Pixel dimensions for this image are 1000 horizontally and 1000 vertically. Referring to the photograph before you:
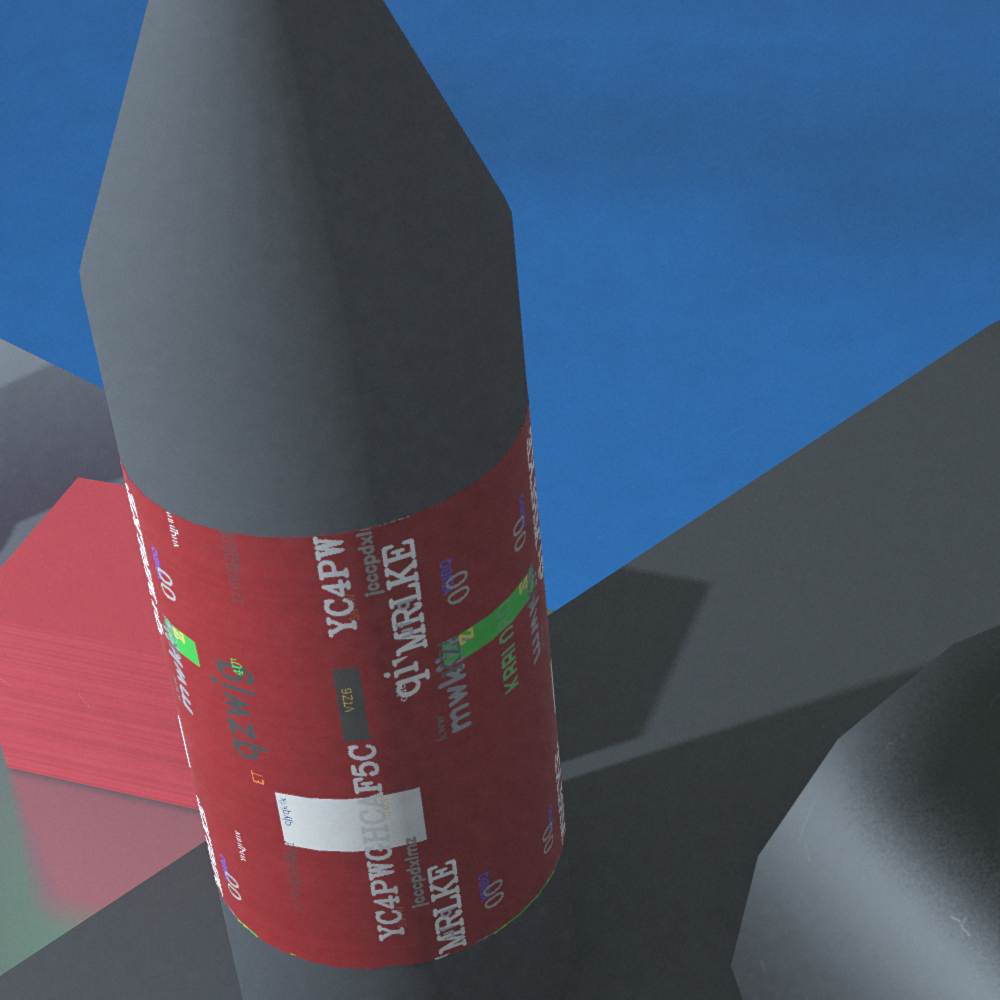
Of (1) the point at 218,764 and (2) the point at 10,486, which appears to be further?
(2) the point at 10,486

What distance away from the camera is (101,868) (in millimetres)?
522

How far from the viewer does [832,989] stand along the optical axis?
24.9 cm

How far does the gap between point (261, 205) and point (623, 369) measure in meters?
1.498

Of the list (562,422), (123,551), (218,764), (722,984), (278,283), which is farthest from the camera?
(562,422)

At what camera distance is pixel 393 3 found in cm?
246.9

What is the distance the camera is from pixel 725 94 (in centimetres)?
222.3

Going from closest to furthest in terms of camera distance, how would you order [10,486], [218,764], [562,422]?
[218,764] < [10,486] < [562,422]

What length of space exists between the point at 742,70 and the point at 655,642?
177.4 centimetres

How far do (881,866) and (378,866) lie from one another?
0.617ft

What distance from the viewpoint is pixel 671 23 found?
2.369 metres

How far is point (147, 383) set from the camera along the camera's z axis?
36.2cm

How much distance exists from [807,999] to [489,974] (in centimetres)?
20.1

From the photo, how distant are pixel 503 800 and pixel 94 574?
0.493ft

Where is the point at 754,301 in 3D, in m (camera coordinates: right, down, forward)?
(0.223, -0.174, 1.903)

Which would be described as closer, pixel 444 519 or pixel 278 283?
pixel 278 283

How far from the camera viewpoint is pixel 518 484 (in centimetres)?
39.4

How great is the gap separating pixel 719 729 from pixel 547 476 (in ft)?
3.873

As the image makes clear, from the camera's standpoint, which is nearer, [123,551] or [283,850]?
[283,850]

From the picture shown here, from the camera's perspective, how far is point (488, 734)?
412 millimetres

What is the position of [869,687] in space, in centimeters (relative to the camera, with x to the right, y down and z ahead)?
(9.4, 4.7, 55.0)

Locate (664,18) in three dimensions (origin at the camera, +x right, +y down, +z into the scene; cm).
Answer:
(18.0, -52.7, 238.0)

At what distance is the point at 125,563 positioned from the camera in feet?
1.745
